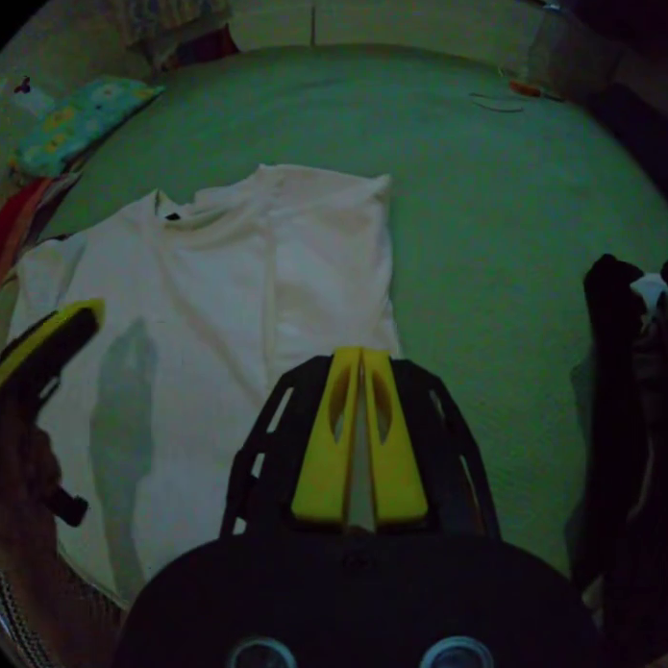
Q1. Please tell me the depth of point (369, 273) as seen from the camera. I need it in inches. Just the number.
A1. 12.8

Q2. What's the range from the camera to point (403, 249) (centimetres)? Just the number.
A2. 34.2

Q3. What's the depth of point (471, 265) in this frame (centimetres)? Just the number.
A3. 32.3

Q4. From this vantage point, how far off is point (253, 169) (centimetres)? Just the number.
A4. 45.5

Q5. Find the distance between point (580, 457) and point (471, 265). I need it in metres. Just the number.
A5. 0.286

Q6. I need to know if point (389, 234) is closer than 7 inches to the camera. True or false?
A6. False

